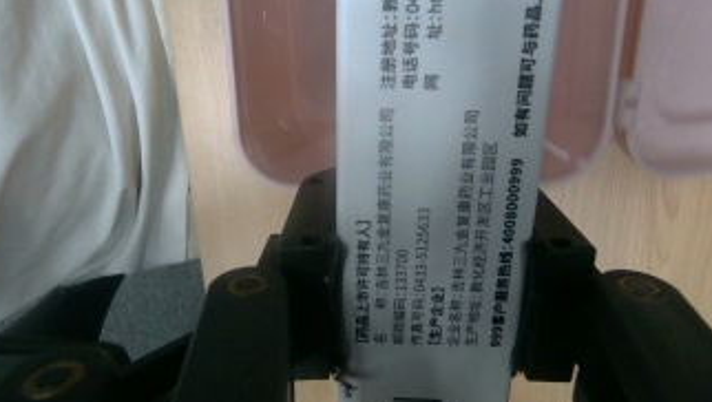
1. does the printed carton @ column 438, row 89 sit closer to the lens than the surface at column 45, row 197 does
yes
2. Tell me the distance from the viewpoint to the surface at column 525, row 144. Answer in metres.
Roughly 0.071 metres.
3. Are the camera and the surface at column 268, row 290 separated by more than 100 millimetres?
no
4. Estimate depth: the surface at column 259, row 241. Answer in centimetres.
Roughly 35.8 centimetres.
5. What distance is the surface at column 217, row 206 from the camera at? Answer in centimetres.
Maybe 34.9 centimetres.
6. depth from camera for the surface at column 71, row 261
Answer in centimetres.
The surface at column 71, row 261 sits about 37.0 centimetres away.
